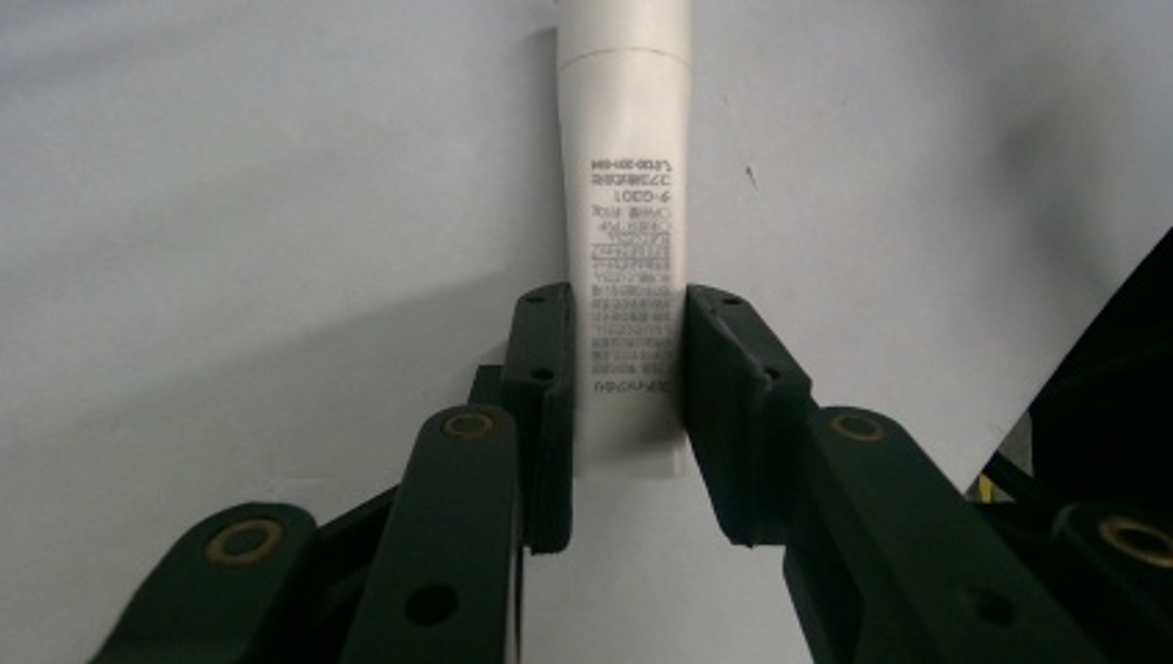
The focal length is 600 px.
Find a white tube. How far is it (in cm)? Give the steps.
Position in the image: (623, 73)
Edges: (571, 237), (684, 237)
Span in the image = 684 − 571 = 113 px
Actual span ≈ 1.9 cm
Distance from the camera = focal length × actual span / span in the image = 600 × 1.9 / 113 = 10.1 cm
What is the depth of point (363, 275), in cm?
10.2
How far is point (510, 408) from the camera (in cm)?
7.7
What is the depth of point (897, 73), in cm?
18.0
